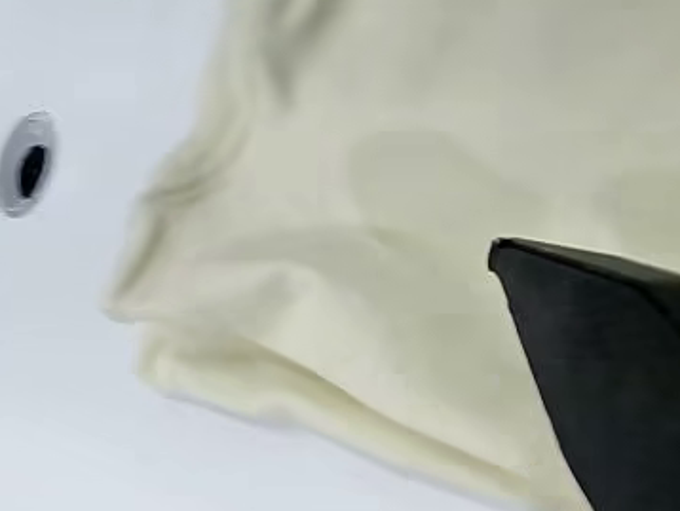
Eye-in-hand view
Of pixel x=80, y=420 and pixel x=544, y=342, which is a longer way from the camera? pixel x=80, y=420
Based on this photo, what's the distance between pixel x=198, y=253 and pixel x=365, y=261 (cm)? 8.2
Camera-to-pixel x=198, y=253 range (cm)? 23.5
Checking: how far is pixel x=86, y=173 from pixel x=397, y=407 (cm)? 21.6
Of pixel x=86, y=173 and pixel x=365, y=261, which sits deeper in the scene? pixel x=86, y=173
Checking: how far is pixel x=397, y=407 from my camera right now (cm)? 17.4
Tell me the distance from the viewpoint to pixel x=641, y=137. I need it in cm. 15.6
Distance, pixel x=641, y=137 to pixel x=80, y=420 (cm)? 25.3
